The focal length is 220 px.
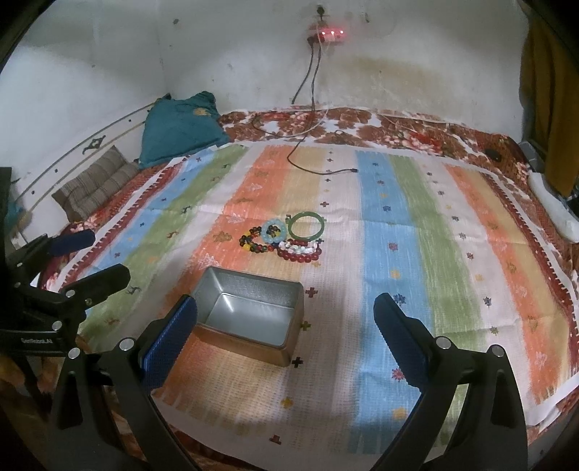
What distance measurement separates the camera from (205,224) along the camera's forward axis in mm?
476

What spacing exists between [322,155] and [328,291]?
0.501 m

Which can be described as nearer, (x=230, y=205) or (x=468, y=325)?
(x=468, y=325)

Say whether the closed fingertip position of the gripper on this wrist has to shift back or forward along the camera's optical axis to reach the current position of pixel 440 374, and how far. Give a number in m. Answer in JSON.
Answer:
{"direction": "back", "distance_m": 0.079}

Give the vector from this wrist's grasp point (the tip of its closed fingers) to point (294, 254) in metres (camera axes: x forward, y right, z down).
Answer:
(0.268, 0.008, -0.006)

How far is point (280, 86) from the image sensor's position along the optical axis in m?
0.934

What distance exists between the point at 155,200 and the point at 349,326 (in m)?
0.617

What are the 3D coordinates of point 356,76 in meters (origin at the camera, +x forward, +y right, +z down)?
(0.812, 0.317, -0.754)

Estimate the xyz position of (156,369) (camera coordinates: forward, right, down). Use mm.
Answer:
(64, -51, 51)

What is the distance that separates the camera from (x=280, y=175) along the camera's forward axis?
608 millimetres

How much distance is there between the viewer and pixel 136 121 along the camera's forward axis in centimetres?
86.7

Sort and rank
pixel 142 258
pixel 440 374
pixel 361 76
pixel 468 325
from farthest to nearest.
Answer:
pixel 361 76, pixel 142 258, pixel 468 325, pixel 440 374

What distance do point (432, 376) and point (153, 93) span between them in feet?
4.924

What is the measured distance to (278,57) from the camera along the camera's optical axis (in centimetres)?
82.6

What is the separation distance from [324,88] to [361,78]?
7.41 inches

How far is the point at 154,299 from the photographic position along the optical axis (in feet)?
1.080

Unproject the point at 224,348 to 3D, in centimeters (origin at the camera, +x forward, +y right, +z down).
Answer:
(26.7, -8.7, 15.1)

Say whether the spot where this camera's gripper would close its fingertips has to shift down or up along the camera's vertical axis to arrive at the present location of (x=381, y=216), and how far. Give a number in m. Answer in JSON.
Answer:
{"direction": "up", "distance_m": 0.082}

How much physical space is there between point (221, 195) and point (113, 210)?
0.413m

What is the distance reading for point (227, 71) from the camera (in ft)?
3.016

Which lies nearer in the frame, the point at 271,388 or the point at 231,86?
the point at 271,388

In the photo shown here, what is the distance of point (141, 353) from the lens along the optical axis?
0.203 feet

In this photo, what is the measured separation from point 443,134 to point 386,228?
0.737m

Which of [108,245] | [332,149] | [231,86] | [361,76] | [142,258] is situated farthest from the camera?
[231,86]

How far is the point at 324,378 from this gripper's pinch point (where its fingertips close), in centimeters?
18.0

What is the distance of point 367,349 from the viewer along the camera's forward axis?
25.7 centimetres

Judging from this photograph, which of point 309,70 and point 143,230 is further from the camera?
point 309,70
